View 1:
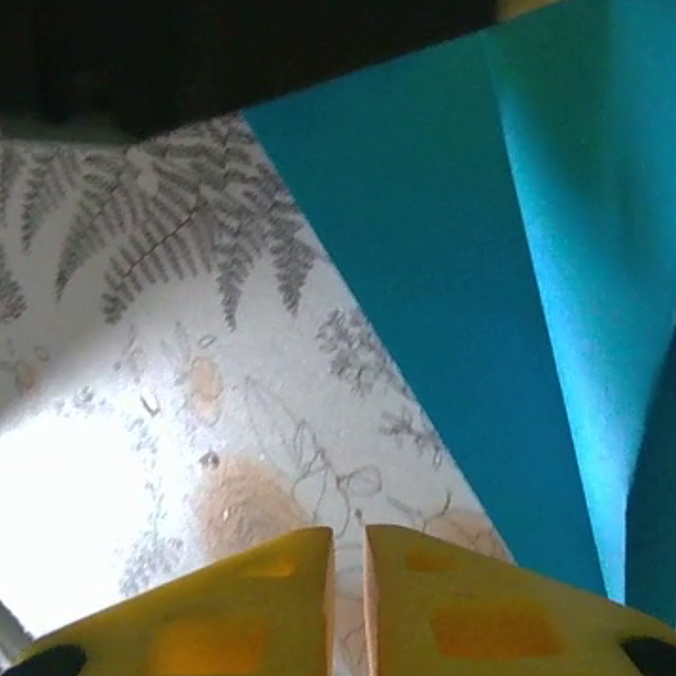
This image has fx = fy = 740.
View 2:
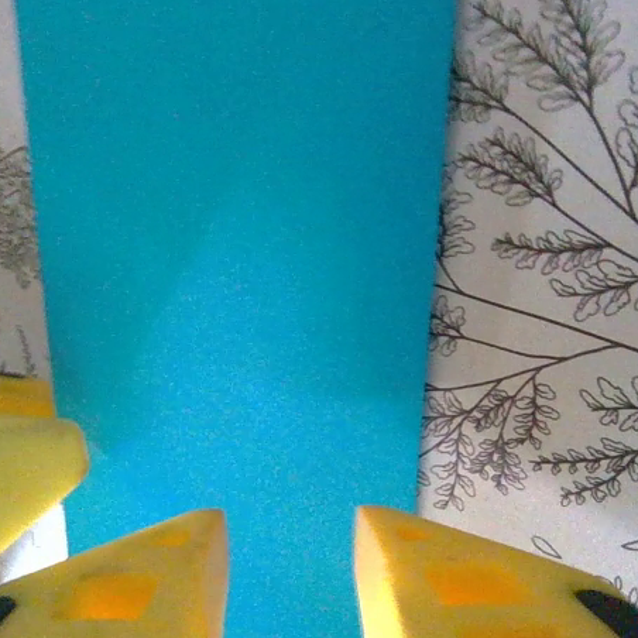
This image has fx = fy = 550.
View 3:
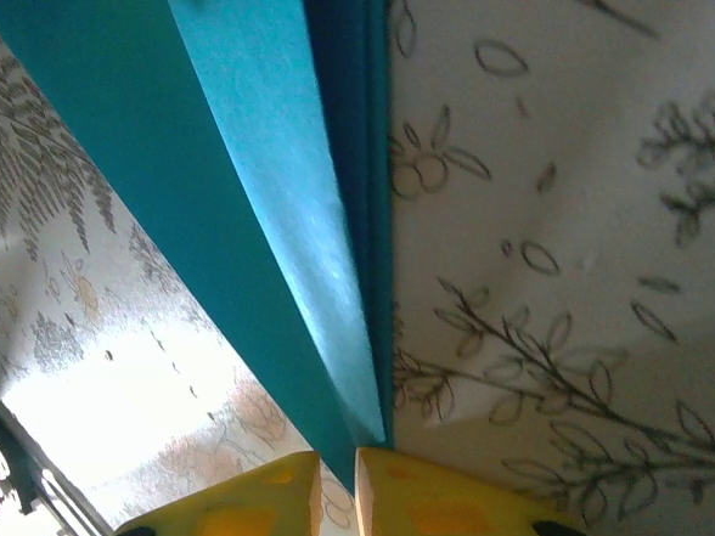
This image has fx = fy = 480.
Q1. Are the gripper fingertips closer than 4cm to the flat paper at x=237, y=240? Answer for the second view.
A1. no

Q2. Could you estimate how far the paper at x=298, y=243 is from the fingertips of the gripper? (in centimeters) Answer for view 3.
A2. The distance separating the paper at x=298, y=243 from the fingertips is 4.7cm.

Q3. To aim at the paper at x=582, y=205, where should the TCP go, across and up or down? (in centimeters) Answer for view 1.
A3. In its own frame, the gripper should go toward the paper at x=582, y=205 by 3.6cm to the right and 3.4cm up.

